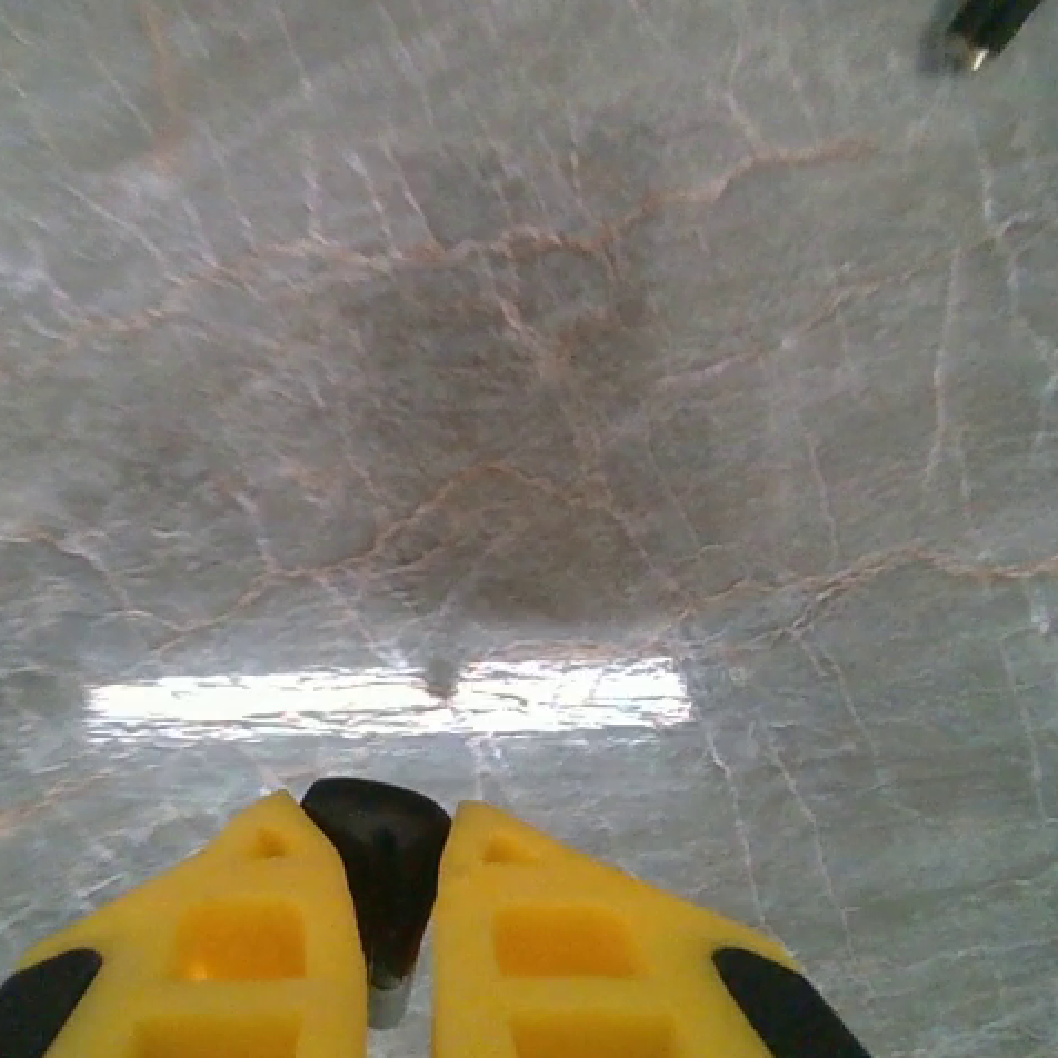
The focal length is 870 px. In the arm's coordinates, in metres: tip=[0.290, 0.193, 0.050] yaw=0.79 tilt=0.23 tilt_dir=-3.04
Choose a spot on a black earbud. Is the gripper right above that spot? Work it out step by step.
Black earbud: at (390, 892)
Spot straight below the gripper: (446, 702)
Offset right in the image ≈ 0.000 m
Offset up in the image ≈ 0.001 m
Image right, in the arm's axes = (cos(yaw), sin(yaw)) = (cos(0.79), sin(0.79)) = (0.704, 0.710)
Image up, in the arm's axes = (-sin(yaw), cos(yaw)) = (-0.710, 0.704)
Move = offset right × image right + offset up × image up = 0.000 × (0.704, 0.710) + 0.001 × (-0.710, 0.704) = (-0.001, 0.001) m
Target = tip + move = (0.290, 0.193) + (-0.001, 0.001) = (0.289, 0.194) m
Distance to move = √((-0.001)² + 0.001²) = 0.001 m
Lined up (within 0.02 m)? 0.001 < 0.02, so yes
